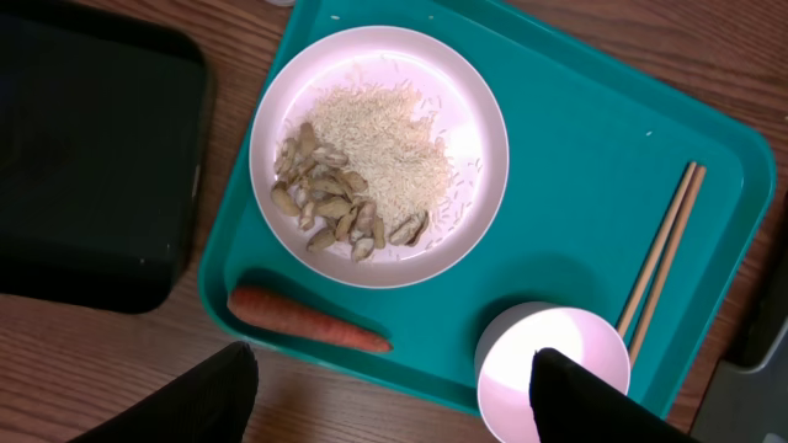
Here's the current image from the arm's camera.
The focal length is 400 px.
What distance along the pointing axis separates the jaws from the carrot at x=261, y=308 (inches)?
6.3 inches
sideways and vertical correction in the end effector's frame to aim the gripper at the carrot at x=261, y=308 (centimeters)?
9.5 centimeters to the left and 10.9 centimeters down
